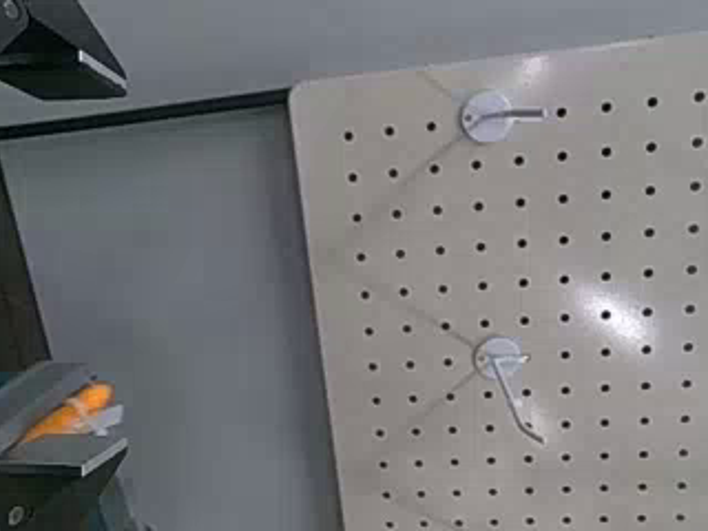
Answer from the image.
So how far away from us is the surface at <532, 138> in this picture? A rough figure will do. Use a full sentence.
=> The camera sees the surface at <532, 138> at a depth of 13 in.
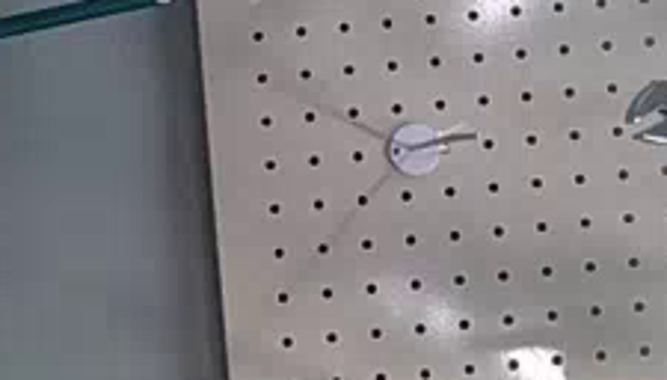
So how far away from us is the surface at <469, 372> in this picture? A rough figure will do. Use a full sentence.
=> The camera sees the surface at <469, 372> at a depth of 17 in.
